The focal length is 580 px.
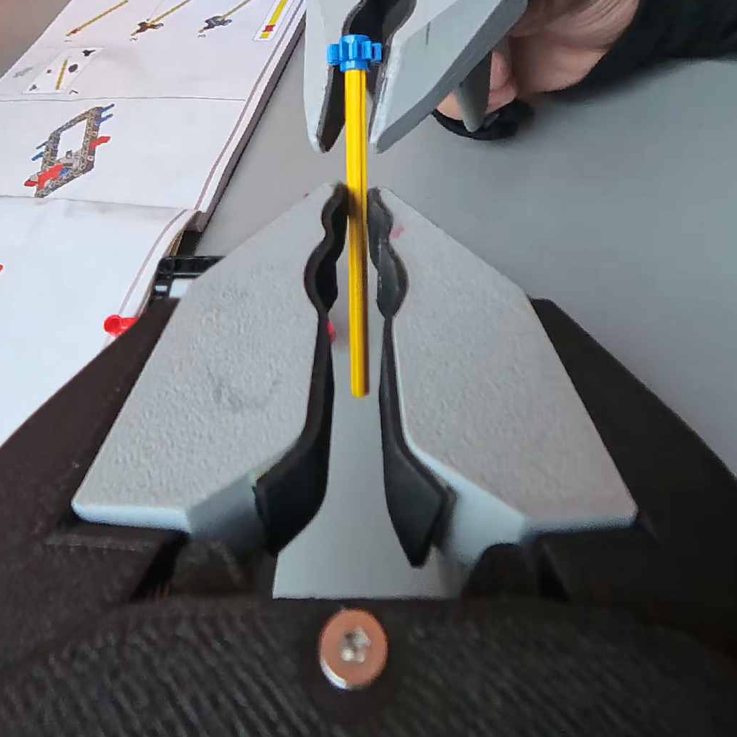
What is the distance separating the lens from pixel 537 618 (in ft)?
0.191

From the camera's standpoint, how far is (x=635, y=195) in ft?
0.776

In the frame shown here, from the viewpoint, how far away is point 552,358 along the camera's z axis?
0.087m

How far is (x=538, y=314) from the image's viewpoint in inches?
3.66

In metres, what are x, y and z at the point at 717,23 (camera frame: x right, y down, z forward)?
(0.165, -0.163, 0.245)

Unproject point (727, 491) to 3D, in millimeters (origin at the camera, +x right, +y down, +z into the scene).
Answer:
(41, 13, 72)

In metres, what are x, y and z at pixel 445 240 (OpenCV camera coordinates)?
(0.015, -0.025, 0.107)

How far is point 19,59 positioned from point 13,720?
1.483ft

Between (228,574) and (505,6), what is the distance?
0.143 metres

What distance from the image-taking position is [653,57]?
0.866 feet

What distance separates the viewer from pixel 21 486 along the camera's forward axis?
0.232 ft

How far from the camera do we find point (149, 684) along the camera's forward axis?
5.4 centimetres

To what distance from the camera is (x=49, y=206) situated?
268mm

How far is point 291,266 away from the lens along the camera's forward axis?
101 mm
